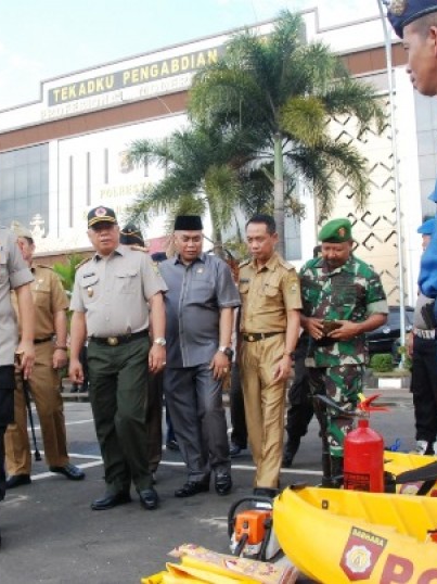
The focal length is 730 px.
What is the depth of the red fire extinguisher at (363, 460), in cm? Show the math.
Edges: (362, 418), (364, 491)
Real size ≈ 36.7 cm
Size in pixels = √((364 − 362)² + (491 − 418)²) = 73 px
Depth = focal length × real size ÷ size in pixels = 730 × 36.7 ÷ 73 = 367.0 cm
